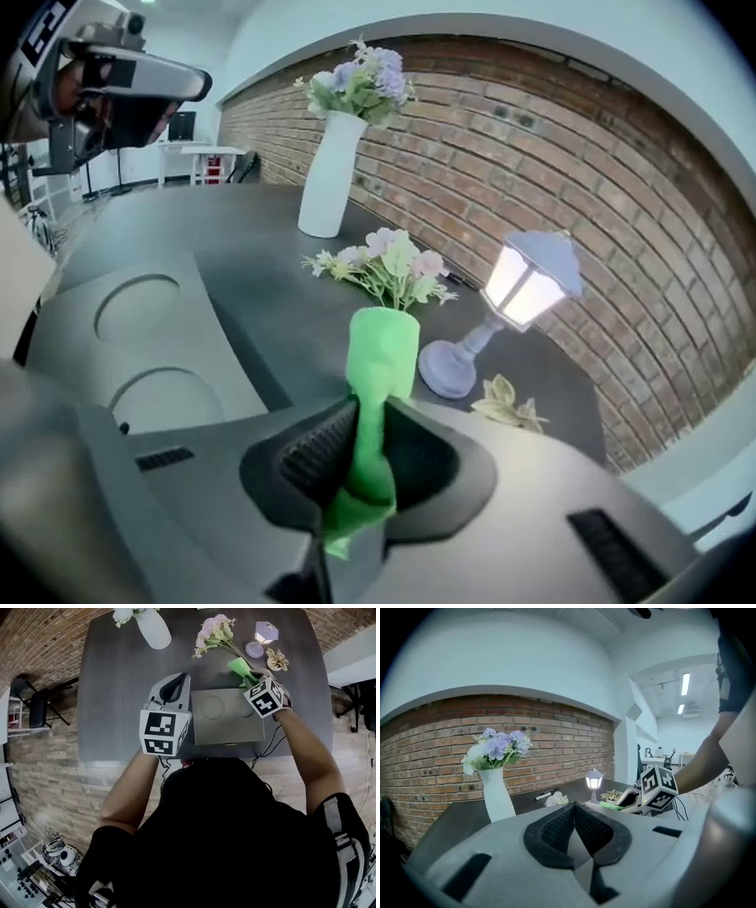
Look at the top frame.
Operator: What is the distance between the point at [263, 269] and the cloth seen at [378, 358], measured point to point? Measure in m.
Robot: 0.22
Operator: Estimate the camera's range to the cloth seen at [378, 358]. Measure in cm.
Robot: 12
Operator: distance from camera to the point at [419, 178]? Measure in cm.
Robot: 54
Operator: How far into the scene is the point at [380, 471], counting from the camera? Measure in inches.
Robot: 4
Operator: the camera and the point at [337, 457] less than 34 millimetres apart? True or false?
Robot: false
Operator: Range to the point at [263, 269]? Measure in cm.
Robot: 25
